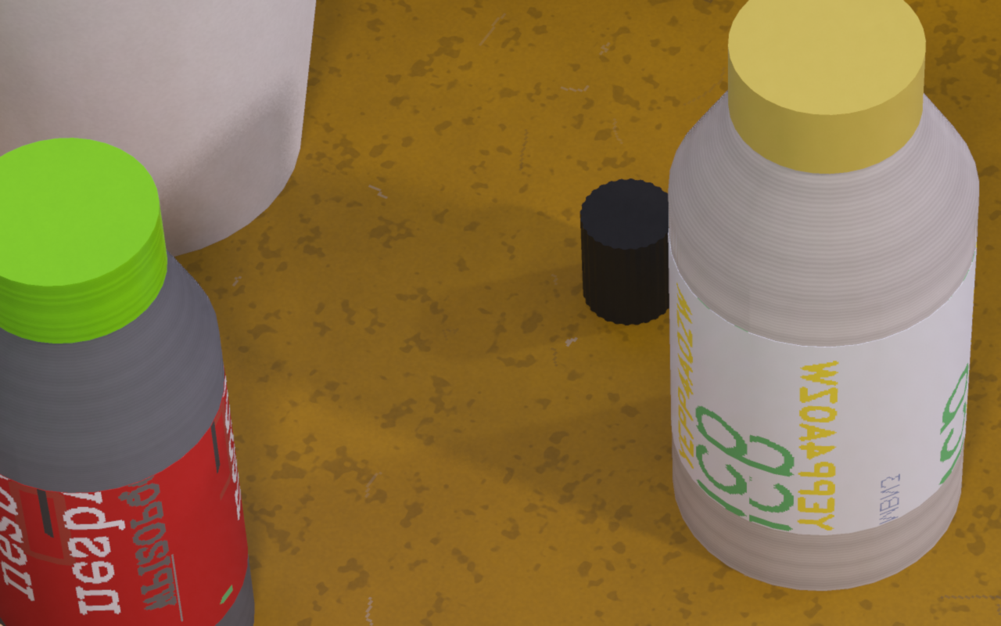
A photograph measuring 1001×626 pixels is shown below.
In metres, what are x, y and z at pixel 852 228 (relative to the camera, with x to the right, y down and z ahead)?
(0.054, -0.013, 0.693)

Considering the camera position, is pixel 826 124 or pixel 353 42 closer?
pixel 826 124

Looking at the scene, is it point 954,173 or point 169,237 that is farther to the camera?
point 169,237

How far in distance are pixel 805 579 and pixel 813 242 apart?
7.8cm

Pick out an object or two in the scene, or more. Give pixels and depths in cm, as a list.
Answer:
- bottle (821,300): 69.7 cm

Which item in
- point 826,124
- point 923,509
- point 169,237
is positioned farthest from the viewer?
point 169,237

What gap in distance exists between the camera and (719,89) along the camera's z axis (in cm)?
82.8

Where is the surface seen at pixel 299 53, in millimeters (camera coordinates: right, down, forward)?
(-35, -45, 789)

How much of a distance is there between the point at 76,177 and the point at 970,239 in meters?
0.140

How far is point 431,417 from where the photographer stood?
779 millimetres

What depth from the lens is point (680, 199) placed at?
70.9cm

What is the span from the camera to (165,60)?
758 mm

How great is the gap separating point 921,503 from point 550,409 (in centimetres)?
7.2

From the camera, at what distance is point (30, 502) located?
699 mm

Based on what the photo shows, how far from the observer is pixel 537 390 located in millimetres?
782

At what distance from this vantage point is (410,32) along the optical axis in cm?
84.0

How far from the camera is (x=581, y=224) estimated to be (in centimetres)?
78.1

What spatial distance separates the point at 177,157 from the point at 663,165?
0.092 meters
